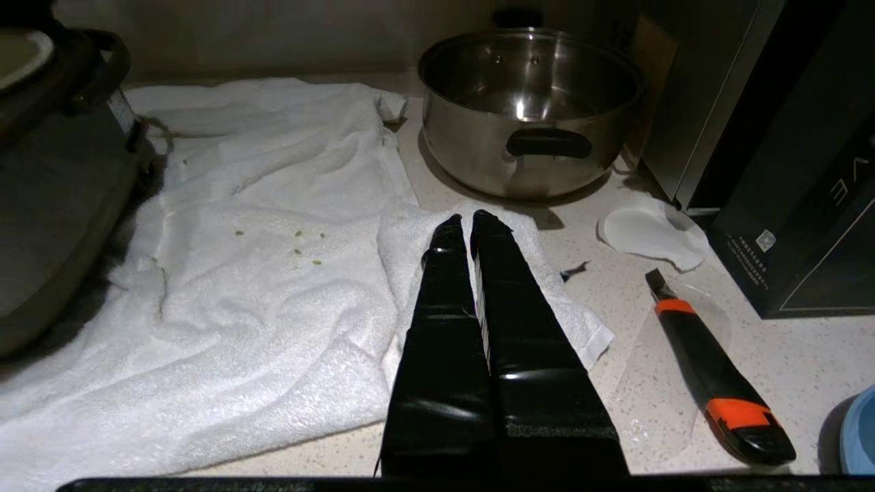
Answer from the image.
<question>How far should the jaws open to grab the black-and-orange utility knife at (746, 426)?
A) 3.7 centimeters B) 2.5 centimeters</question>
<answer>A</answer>
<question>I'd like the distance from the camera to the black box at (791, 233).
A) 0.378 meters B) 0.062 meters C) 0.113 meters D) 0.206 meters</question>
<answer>A</answer>
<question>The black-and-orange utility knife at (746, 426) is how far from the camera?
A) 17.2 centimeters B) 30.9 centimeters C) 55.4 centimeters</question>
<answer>B</answer>
